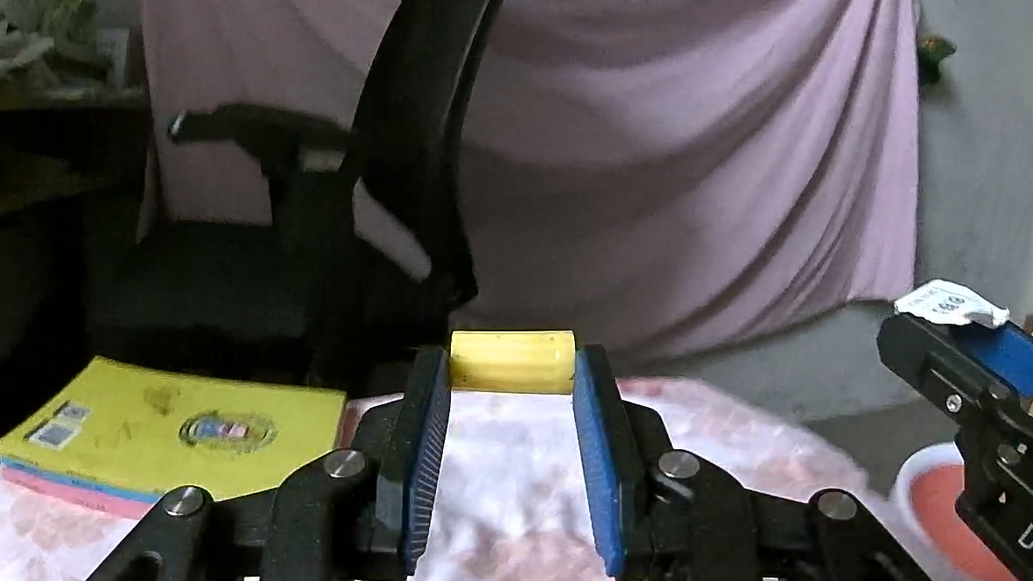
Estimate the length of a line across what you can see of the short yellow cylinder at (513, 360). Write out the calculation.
Actual size: about 1.5 cm
Endpoints: (513, 331), (513, 393)
Size in pixels = 393 - 331 = 62 px
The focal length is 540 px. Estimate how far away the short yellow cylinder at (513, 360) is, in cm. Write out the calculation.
Depth = focal length * actual size / size in pixels = 540 * 1.5 / 62 = 13.1 cm
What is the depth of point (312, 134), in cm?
42.3
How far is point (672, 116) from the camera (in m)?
1.070
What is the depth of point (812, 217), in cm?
115.3
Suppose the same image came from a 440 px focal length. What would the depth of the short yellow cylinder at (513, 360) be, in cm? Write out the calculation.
Depth = focal length * actual size / size in pixels = 440 * 1.5 / 62 = 10.6 cm
